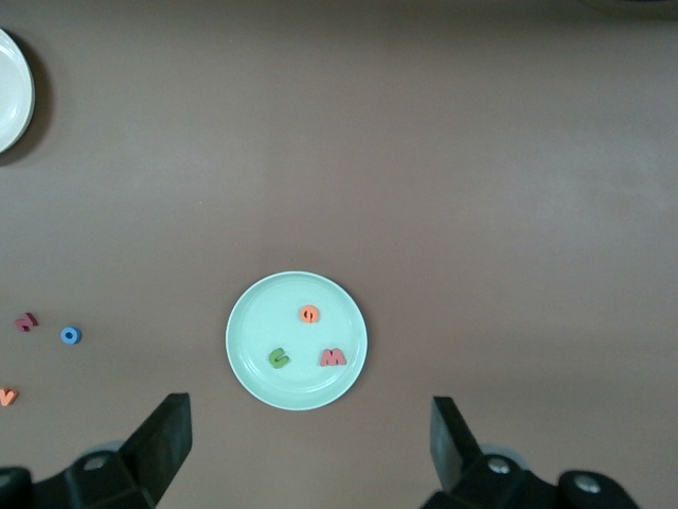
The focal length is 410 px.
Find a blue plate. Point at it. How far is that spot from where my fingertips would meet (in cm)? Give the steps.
Where the fingertips would meet: pixel (314, 405), depth ≈ 16.4 cm
Blue plate: pixel (279, 350), depth ≈ 59.1 cm
Ahead = object depth - fingertip depth = 59.1 - 16.4 = 42.7 cm
Right of the fingertips ≈ -7.9 cm
Down from the fingertips ≈ 7.6 cm
Total distance = √(ahead² + right² + down²) = √(42.7² + (-7.9)² + 7.6²) = 44.1 cm
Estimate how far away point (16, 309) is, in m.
0.609
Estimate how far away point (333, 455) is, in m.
0.606
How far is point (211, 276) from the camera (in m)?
0.594
